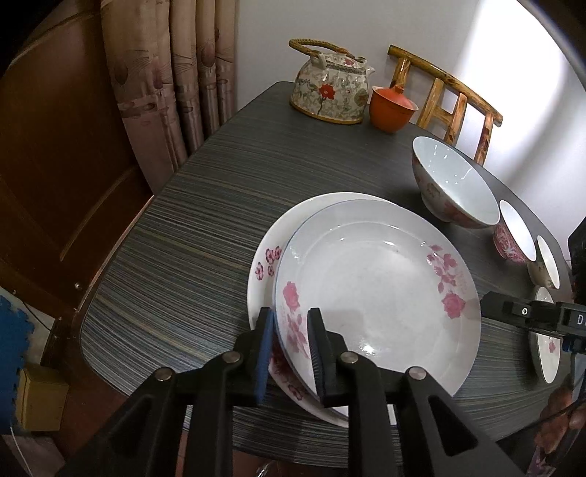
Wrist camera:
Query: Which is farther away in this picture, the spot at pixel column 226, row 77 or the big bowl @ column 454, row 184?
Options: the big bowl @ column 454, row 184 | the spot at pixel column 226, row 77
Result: the spot at pixel column 226, row 77
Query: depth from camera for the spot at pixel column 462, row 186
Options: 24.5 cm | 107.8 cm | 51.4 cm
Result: 24.5 cm
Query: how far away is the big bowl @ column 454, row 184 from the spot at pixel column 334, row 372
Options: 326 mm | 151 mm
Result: 326 mm
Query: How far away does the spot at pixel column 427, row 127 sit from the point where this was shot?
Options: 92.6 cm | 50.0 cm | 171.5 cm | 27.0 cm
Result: 50.0 cm
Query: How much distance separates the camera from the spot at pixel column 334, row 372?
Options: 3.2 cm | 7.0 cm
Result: 7.0 cm
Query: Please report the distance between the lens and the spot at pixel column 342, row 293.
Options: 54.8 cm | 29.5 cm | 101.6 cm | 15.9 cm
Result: 15.9 cm
